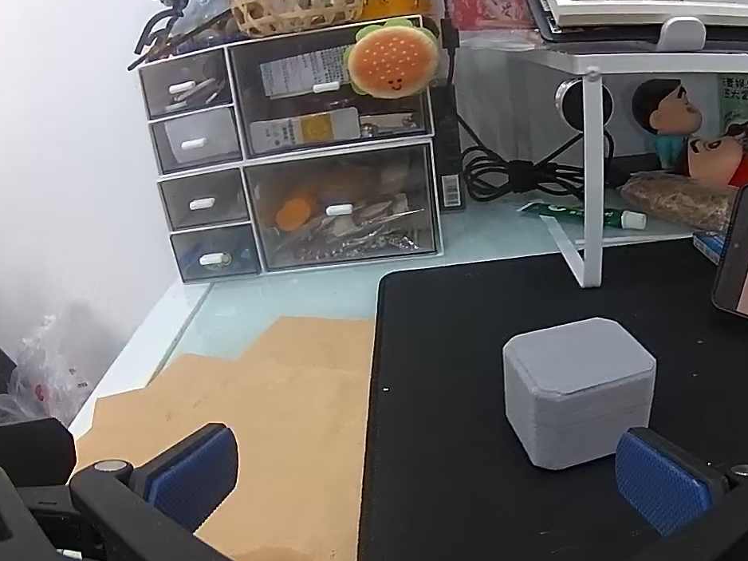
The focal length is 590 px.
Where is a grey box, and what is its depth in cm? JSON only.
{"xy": [578, 383], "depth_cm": 21.4}
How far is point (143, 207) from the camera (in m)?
0.589
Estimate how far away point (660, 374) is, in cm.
27.9
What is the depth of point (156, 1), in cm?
49.6
